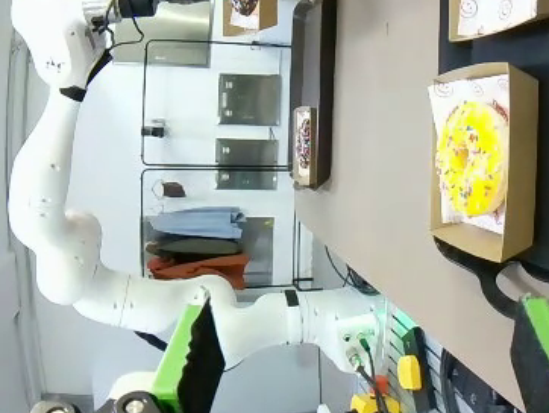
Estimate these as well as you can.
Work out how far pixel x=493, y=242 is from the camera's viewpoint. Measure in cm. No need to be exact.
38
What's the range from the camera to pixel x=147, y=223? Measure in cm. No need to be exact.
432
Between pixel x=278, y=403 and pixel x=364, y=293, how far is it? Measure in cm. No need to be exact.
371
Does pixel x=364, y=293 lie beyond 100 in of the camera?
no
